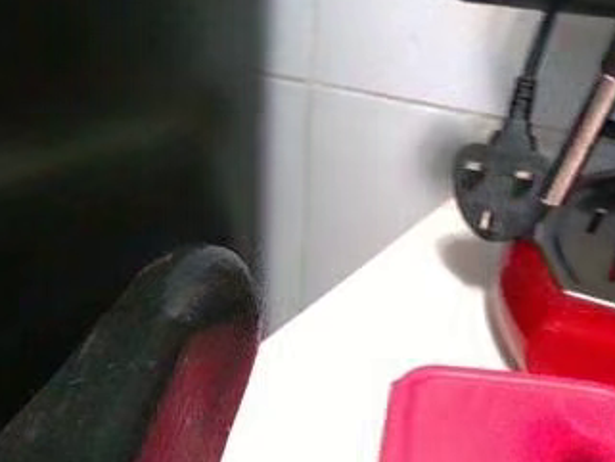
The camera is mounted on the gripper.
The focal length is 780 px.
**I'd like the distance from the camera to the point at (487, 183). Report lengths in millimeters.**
339 mm

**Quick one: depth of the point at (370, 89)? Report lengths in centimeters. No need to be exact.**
57 cm

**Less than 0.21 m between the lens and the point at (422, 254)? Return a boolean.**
False

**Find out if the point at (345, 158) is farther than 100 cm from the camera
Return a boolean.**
False

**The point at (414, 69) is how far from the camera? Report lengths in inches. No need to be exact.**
22 in

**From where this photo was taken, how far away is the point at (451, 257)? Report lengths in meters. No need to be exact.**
0.42 m

